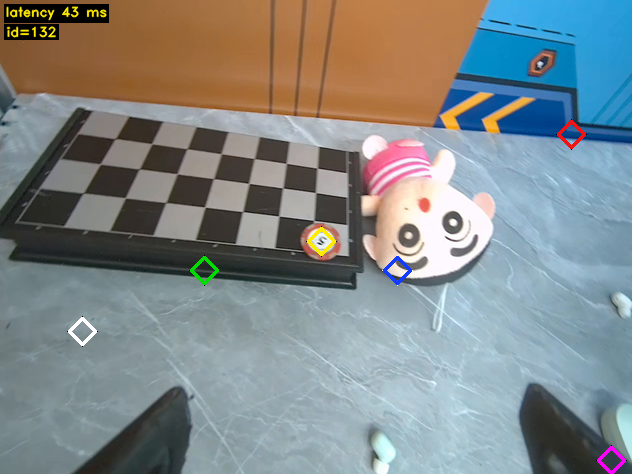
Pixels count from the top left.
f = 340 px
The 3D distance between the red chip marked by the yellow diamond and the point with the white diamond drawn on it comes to 8 inches.
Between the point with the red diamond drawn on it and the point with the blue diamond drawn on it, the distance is 22 inches.
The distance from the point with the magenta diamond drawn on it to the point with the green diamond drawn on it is 13 inches.
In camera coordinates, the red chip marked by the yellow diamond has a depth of 13 inches.
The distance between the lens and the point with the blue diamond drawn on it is 13 inches.
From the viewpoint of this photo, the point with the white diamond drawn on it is 12 inches away.
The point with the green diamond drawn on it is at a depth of 14 inches.
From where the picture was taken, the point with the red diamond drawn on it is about 23 inches away.
